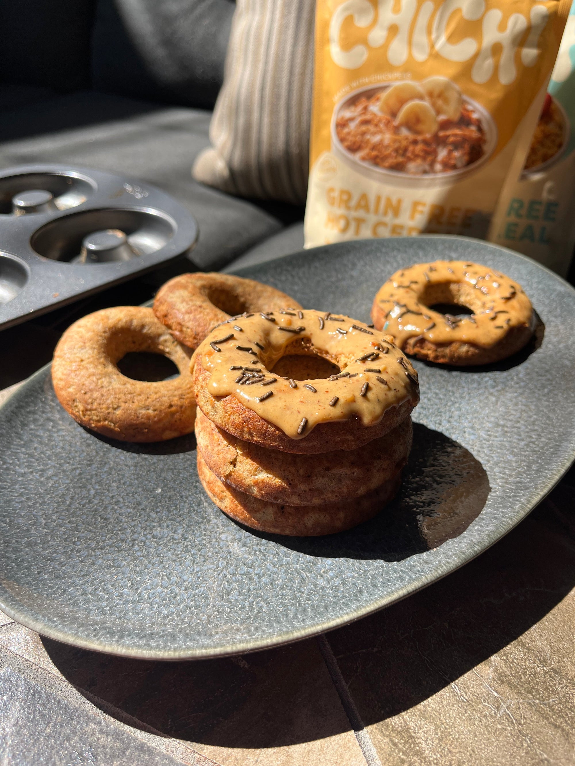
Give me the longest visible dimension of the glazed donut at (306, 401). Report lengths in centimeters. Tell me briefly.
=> The real-world length of the glazed donut at (306, 401) comes to approximately 7.9 cm.
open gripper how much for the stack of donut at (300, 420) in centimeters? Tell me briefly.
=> The breadth of the stack of donut at (300, 420) is about 8.4 cm.
